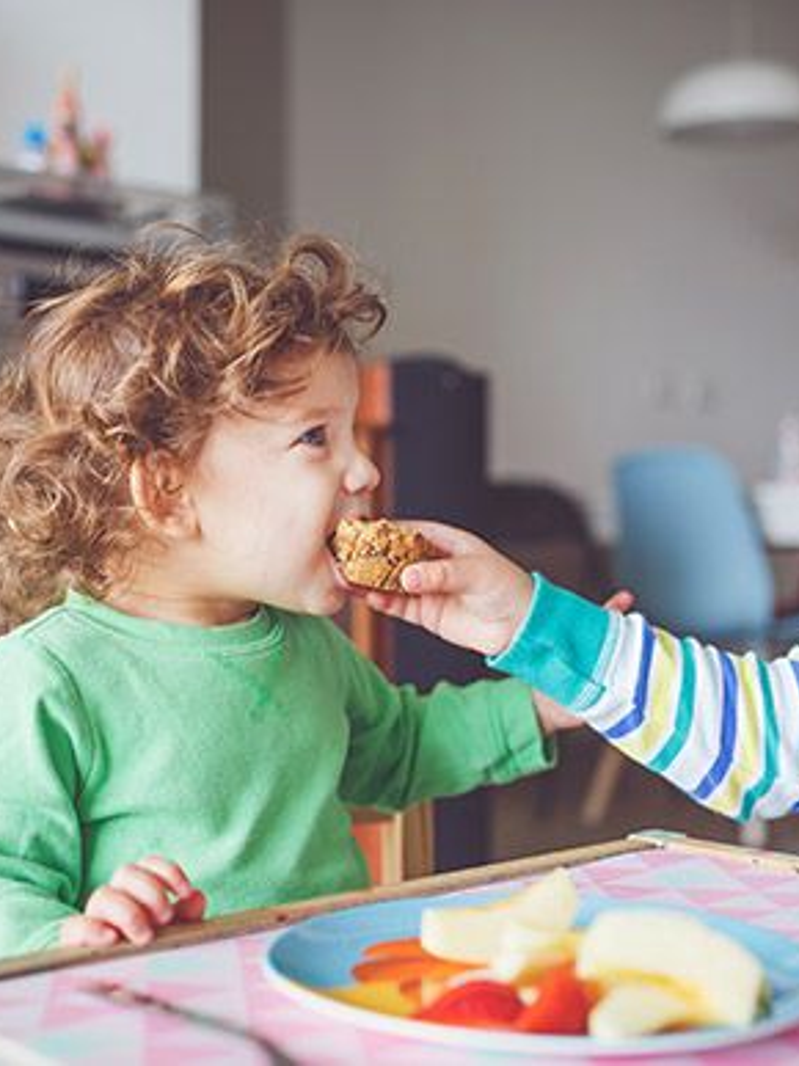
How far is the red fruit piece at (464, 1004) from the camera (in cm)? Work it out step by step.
Endpoints: (419, 1009), (520, 1015)
Real size ≈ 3.5 cm
Size in pixels = √((520 - 419)² + (1015 - 1009)²) = 101 px
Focal length ≈ 1590 px
Distance from the camera = focal length · real size / size in pixels = 1590 · 3.5 / 101 = 55.1 cm
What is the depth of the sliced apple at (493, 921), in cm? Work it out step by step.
Endpoints: (423, 948), (580, 899)
Real size ≈ 6.4 cm
Size in pixels = √((580 - 423)² + (948 - 899)²) = 164 px
Distance from the camera = focal length · real size / size in pixels = 1590 · 6.4 / 164 = 62.0 cm
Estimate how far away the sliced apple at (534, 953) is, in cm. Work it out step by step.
Endpoints: (492, 958), (574, 958)
Real size ≈ 3.0 cm
Size in pixels = 574 - 492 = 82 px
Distance from the camera = focal length · real size / size in pixels = 1590 · 3.0 / 82 = 58.2 cm
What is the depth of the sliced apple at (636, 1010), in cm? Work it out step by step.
Endpoints: (588, 1022), (697, 1013)
Real size ≈ 3.6 cm
Size in pixels = √((697 - 588)² + (1022 - 1013)²) = 109 px
Distance from the camera = focal length · real size / size in pixels = 1590 · 3.6 / 109 = 52.5 cm
